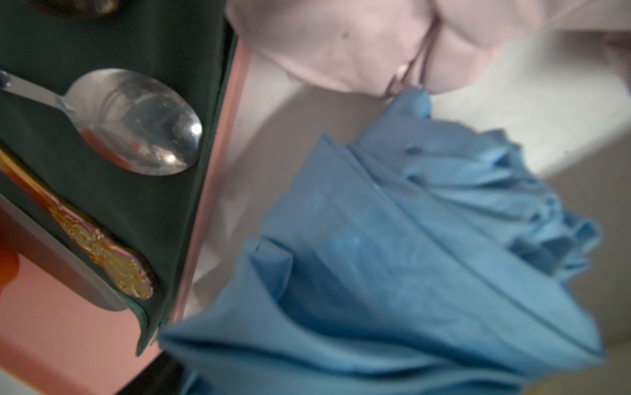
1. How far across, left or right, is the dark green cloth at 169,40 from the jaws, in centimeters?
Left by 5.3 cm.
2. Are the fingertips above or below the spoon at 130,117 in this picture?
Below.
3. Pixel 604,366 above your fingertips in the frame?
No.
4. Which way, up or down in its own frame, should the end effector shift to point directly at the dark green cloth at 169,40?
Up.
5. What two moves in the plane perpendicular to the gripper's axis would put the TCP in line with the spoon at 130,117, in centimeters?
Left by 7.4 cm, up by 7.3 cm.
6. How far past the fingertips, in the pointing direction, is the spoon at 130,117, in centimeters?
3.1 cm.
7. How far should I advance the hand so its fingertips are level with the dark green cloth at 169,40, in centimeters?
3.5 cm.
